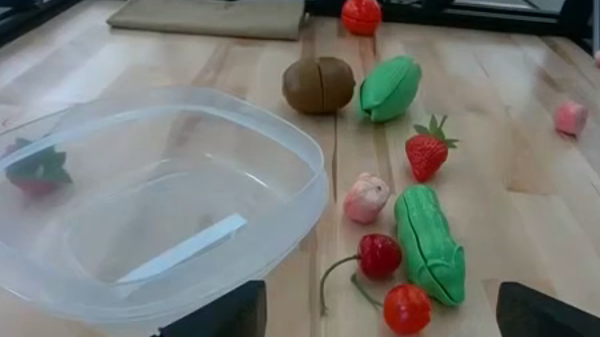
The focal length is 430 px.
### Adding atmospheric haze in post, where far objects fade toward gray, which of the red tomato at pixel x=404, y=305 or the strawberry at pixel x=428, y=145 would fade more toward gray?
the strawberry

### If only the left half of the picture were blacked out, would the green pod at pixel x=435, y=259 be mostly blacked out too?
no

### A robot reported the strawberry at pixel x=428, y=145 as the more distant object compared with the red tomato at pixel x=404, y=305. Was that report accurate?
yes

